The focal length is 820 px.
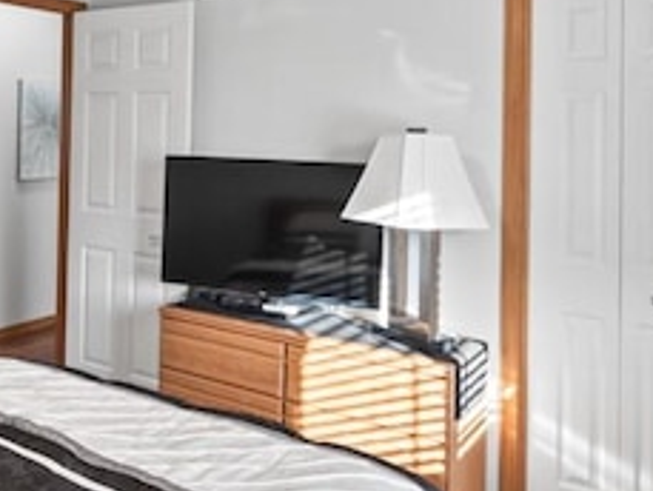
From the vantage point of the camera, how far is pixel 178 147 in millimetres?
3976

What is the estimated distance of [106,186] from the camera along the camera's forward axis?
4224 mm

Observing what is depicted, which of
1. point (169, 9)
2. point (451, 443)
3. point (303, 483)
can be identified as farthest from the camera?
point (169, 9)

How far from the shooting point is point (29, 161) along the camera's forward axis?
18.1 ft

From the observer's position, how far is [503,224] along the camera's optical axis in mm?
3344

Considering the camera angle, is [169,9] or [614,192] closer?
[614,192]

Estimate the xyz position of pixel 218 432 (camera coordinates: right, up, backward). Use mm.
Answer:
(-289, -471, -2149)

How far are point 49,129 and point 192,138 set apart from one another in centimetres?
208

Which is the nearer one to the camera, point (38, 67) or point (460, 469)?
point (460, 469)

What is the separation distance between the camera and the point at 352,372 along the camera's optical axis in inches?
127

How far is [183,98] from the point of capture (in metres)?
3.92

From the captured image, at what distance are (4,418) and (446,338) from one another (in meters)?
1.73

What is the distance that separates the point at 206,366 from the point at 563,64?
6.12ft

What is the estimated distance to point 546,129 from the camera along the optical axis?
326cm

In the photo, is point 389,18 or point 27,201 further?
point 27,201

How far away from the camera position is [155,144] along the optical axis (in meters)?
4.05

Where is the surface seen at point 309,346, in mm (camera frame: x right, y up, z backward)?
(-87, -382, -3285)

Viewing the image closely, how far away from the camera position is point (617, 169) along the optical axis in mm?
3155

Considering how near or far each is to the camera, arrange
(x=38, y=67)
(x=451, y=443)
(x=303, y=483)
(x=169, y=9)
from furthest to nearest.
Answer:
1. (x=38, y=67)
2. (x=169, y=9)
3. (x=451, y=443)
4. (x=303, y=483)

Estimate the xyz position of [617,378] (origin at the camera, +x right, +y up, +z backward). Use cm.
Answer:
(101, -46, -324)

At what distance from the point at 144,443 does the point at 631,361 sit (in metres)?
1.91

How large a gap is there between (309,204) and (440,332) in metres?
0.73

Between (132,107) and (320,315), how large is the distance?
1.51 metres
